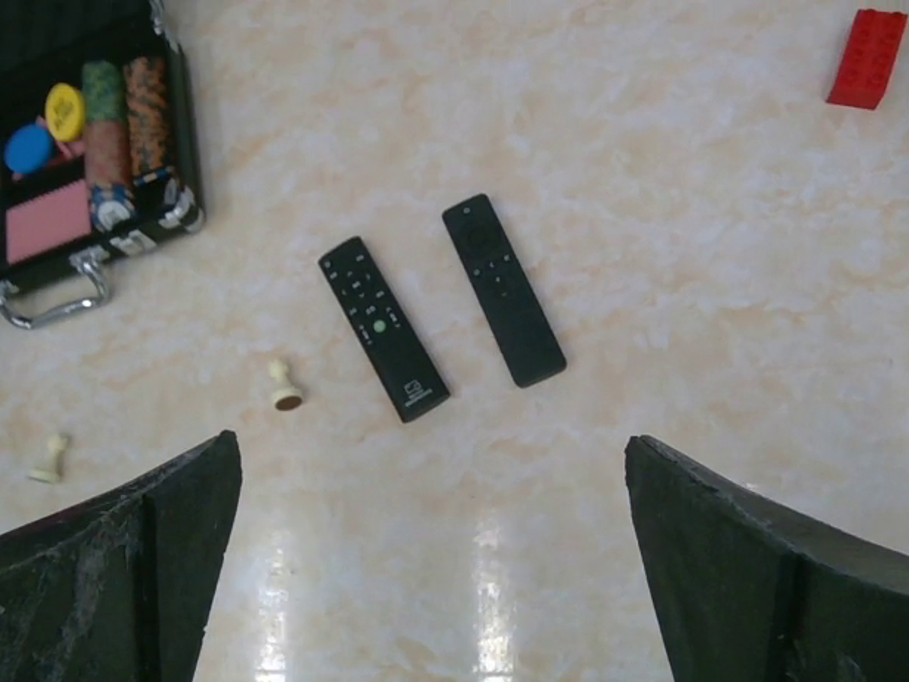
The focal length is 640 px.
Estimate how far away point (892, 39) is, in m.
0.424
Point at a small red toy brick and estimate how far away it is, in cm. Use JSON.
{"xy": [867, 59], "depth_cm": 42.8}
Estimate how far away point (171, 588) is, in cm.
11.0
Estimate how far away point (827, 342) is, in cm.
40.3
